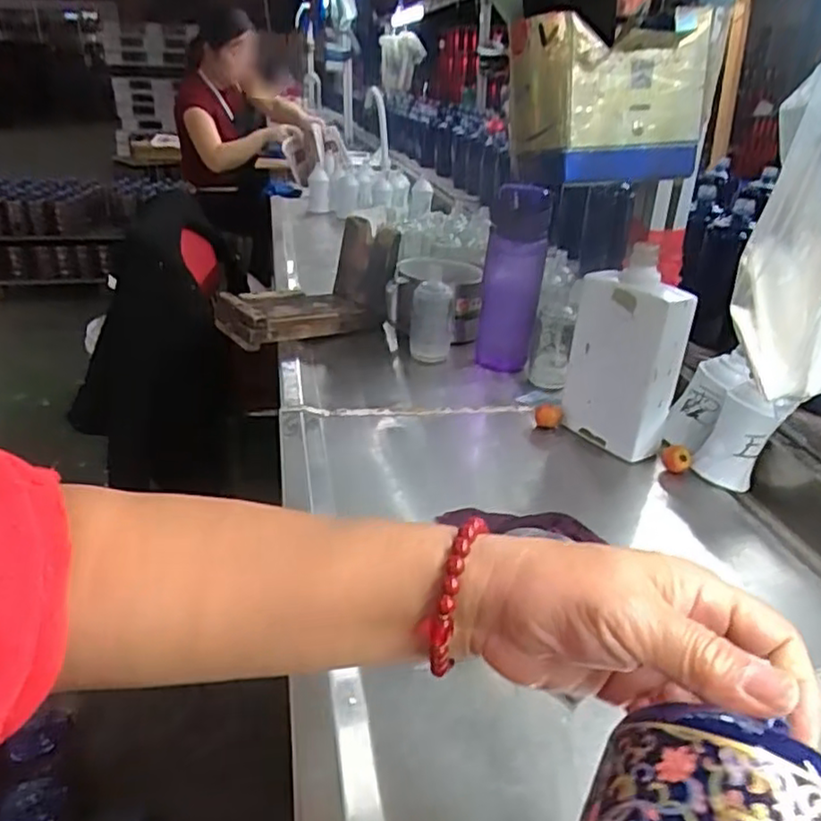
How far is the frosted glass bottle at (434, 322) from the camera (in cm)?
90.1
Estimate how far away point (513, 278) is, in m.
0.828
